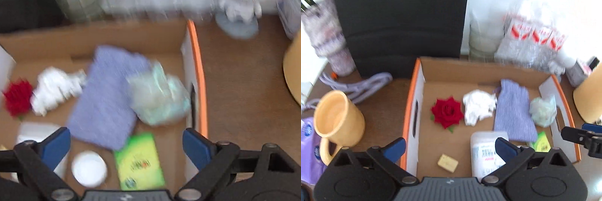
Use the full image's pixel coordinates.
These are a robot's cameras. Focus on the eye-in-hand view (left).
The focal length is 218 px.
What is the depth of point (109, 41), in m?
0.312
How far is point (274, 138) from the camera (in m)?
0.232
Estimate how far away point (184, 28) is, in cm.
27.7
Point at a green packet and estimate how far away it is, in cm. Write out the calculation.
Pixel: (139, 161)
Edges: (116, 168), (159, 159)
Span in pixels = sqrt((159 - 116)^2 + (168 - 159)^2) = 44 px
Physical span: about 4.9 cm
Depth = focal length * physical span / span in pixels = 218 * 4.9 / 44 = 24.3 cm
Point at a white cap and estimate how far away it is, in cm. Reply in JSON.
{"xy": [89, 168], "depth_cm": 24.0}
